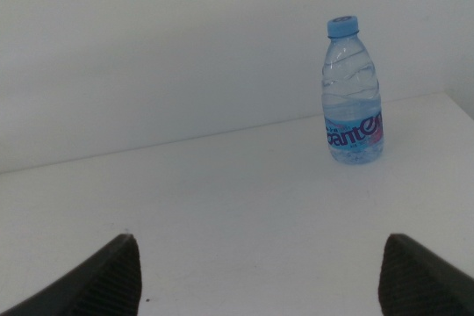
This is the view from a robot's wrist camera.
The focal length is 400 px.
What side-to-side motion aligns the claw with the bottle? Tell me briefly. It comes to 11.2 centimetres right.
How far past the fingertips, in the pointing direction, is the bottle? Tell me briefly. 33.3 centimetres or so.
